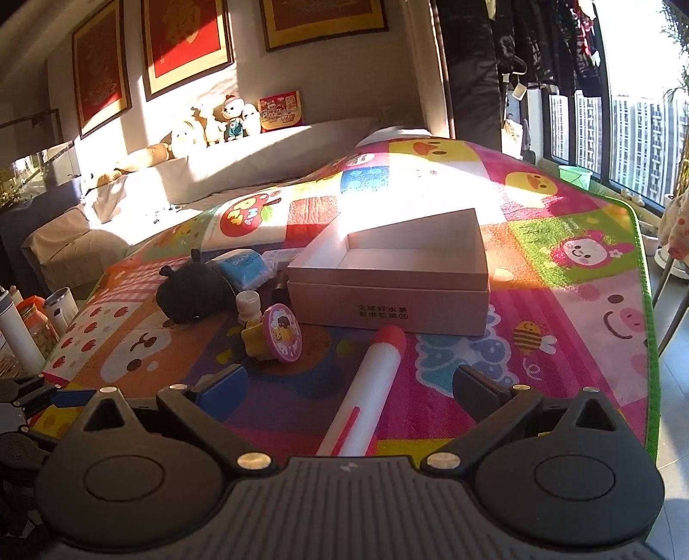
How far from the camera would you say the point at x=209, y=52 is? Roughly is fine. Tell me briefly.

The point at x=209, y=52 appears at a camera distance of 1.5 m.

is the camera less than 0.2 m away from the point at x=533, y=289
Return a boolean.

false

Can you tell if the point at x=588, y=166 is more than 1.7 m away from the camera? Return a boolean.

true

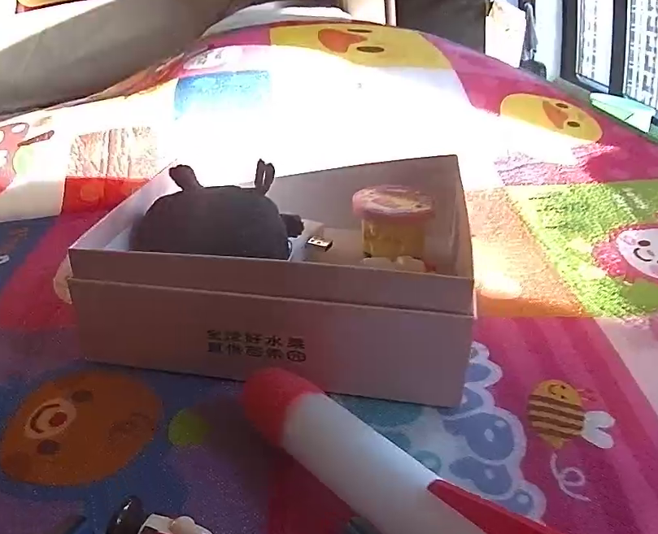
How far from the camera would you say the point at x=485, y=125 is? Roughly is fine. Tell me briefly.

The point at x=485, y=125 appears at a camera distance of 0.6 m.

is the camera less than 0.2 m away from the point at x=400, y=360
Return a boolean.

false

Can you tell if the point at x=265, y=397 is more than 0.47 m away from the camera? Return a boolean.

false

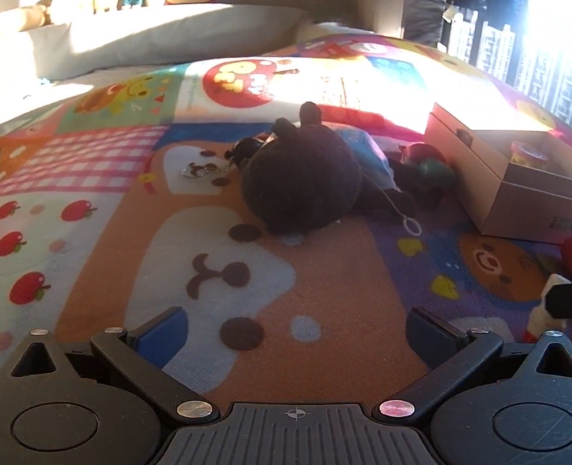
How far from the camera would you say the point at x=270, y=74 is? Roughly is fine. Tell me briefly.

The point at x=270, y=74 appears at a camera distance of 0.5 m.

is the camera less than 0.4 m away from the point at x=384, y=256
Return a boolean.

true

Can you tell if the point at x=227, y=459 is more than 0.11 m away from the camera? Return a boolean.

false

